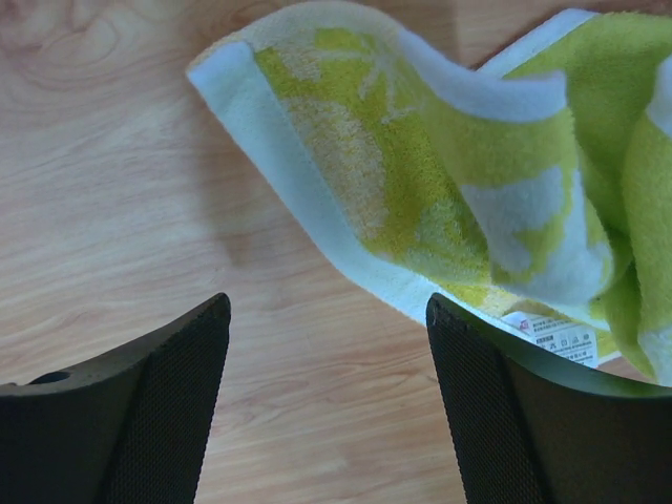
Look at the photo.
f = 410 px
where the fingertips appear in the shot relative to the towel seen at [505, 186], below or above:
below
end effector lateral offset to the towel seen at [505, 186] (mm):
right by 38
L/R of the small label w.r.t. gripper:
right
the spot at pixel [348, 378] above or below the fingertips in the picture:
below
